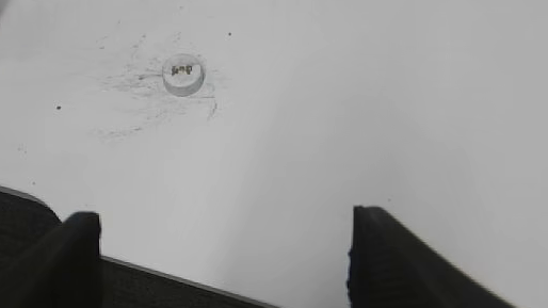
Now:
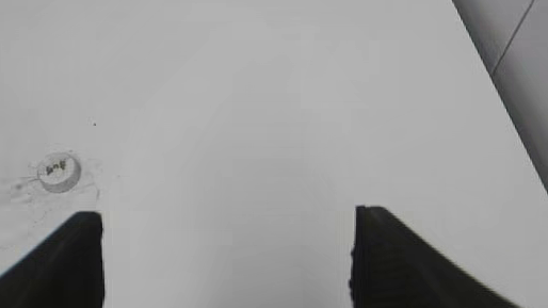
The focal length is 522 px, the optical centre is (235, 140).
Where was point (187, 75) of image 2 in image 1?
[340, 6]
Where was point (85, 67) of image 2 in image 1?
out of view
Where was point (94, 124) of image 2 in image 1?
[229, 33]
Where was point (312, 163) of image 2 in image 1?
[452, 148]
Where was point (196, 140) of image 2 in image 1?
[330, 83]
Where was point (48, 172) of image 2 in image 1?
[173, 72]
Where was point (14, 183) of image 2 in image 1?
[137, 73]
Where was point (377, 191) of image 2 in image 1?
[517, 203]
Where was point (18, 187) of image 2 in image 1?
[140, 78]
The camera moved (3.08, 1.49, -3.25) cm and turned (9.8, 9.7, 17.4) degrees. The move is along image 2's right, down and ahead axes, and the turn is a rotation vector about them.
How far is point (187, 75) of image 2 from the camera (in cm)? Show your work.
In image 1: (340, 6)
Lens distortion: small
Without the rotation = (340, 6) rotated by (-9.8, -9.7, -17.4) degrees = (220, 87)
Parallax in x = 220 - 187 = 33 px
Pixels from centre = 220 - 235 = -15 px
Depth = (focal length * move right - pixels from centre * move ahead) / parallax = (522 * 3.08 - (-15) * (-3.25)) / 33 = (1607.76 - 48.75) / 33 = 1559.01 / 33 = 47.2 cm
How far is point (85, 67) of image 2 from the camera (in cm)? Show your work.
In image 1: out of view, so can't triangulate
Depth by eye ~ 47.4 cm
